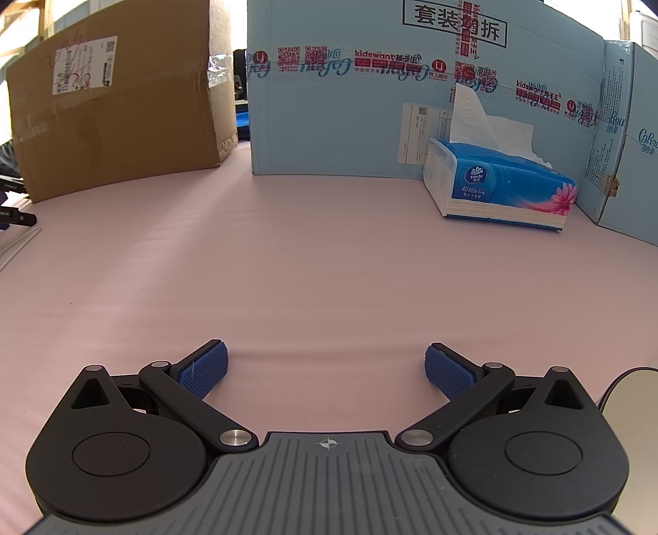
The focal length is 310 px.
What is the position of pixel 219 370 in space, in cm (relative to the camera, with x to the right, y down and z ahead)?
(-5.2, 4.5, 13.6)

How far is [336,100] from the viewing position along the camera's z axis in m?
0.31

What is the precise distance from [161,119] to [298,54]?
20.9cm

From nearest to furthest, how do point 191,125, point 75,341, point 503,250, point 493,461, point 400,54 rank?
point 493,461, point 75,341, point 503,250, point 400,54, point 191,125

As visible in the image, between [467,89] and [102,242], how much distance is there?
413mm

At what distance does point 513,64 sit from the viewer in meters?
0.26

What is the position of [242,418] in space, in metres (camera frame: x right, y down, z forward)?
(-0.040, 0.066, 0.128)

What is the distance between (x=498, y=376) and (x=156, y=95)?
459 millimetres

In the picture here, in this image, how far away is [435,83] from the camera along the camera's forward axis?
0.947 ft

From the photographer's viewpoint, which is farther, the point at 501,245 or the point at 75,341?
the point at 501,245

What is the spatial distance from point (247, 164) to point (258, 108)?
0.338 ft

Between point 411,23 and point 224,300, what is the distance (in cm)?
34.1

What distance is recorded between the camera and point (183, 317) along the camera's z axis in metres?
0.18

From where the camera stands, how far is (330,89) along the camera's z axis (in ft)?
0.99

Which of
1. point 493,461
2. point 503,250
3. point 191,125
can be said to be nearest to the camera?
point 493,461

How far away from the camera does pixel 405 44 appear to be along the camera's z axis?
264 millimetres

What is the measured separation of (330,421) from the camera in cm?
12.9

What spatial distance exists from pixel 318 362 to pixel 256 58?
0.32 meters

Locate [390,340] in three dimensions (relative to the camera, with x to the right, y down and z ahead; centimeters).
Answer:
(3.5, 3.6, 16.8)

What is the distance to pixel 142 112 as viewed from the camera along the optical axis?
32.7 centimetres

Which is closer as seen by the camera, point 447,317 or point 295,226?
point 447,317

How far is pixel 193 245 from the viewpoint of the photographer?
0.24m
